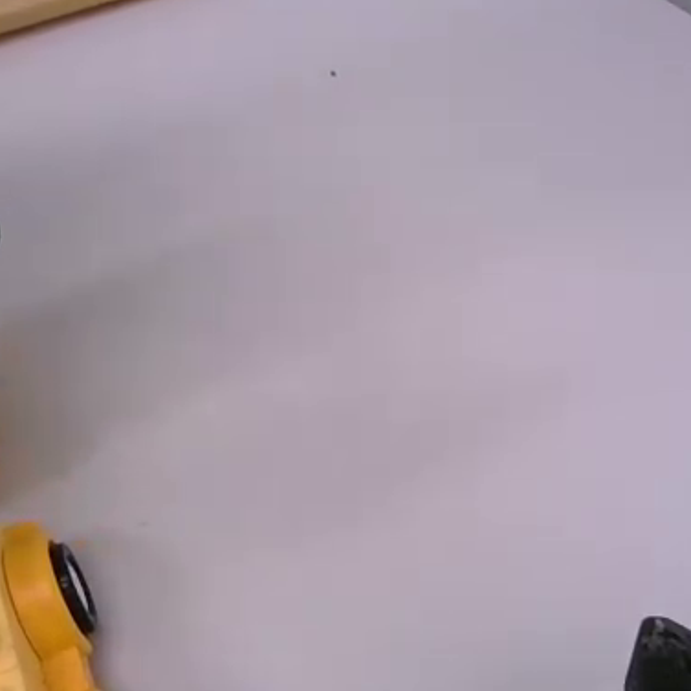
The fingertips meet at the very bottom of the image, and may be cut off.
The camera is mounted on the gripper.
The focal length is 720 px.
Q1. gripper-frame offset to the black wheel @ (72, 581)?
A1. 5.5 centimetres to the left, 5.5 centimetres down and 8.0 centimetres forward

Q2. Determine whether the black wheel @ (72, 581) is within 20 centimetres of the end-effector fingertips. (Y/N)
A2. Y

